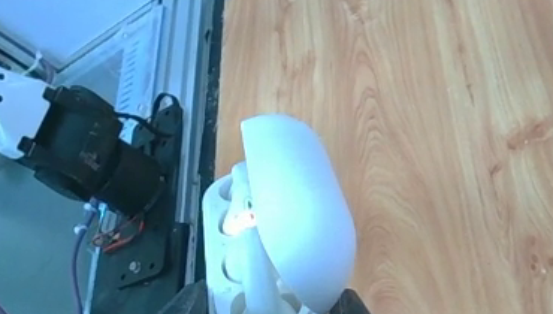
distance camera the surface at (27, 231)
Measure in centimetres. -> Roughly 79.1 cm.
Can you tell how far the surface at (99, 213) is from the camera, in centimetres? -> Estimated at 69.6 cm.
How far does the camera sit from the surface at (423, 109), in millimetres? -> About 493 mm from the camera.
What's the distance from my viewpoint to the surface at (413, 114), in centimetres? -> Its depth is about 49.6 cm.
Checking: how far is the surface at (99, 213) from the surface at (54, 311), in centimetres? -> Approximately 11.5 cm.
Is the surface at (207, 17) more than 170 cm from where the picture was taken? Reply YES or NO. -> NO.
